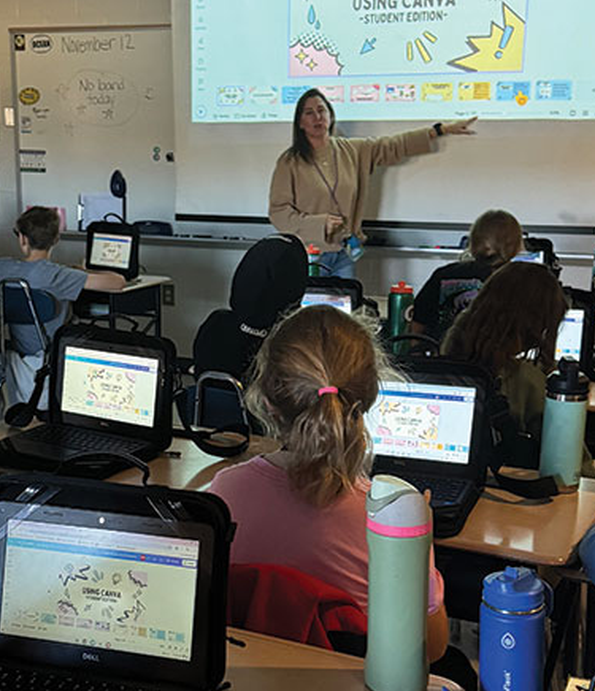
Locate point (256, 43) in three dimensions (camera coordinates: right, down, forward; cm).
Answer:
(-23, -158, 657)

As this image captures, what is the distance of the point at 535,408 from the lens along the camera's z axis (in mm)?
3399

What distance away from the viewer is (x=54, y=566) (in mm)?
1628

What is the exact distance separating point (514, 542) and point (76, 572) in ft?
3.92

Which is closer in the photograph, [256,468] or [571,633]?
[256,468]

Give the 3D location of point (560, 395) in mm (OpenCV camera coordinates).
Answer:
(609, 120, 2829)

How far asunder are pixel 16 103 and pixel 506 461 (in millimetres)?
4914

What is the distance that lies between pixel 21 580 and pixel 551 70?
4.90m

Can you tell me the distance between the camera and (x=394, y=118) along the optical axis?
6356 mm

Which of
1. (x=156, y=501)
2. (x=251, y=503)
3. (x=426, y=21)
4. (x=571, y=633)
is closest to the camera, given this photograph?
(x=156, y=501)

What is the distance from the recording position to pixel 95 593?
1.60 meters

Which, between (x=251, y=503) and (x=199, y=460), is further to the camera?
(x=199, y=460)

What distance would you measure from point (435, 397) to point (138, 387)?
0.78 m

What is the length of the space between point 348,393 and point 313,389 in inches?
3.1

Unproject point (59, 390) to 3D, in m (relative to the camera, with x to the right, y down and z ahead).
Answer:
(-0.64, 0.12, 3.20)

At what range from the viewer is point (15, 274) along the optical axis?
5.50 m

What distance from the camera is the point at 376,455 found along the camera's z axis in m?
2.89

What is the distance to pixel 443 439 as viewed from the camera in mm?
2845

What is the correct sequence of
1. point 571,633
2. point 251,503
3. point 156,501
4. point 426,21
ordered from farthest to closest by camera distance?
1. point 426,21
2. point 571,633
3. point 251,503
4. point 156,501

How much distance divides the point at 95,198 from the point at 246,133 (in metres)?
1.08

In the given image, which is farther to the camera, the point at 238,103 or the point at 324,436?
the point at 238,103

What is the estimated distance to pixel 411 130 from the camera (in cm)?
631

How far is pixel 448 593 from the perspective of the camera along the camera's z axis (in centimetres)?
284
